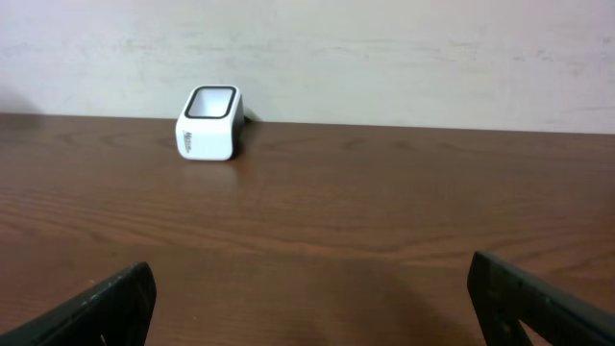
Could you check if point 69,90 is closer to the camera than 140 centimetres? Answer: Yep
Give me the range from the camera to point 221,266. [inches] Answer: 12.2
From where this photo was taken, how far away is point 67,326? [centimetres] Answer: 6.3
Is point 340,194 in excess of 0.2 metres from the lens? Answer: Yep
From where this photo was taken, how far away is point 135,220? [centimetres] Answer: 37.1
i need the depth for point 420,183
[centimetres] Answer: 43.1
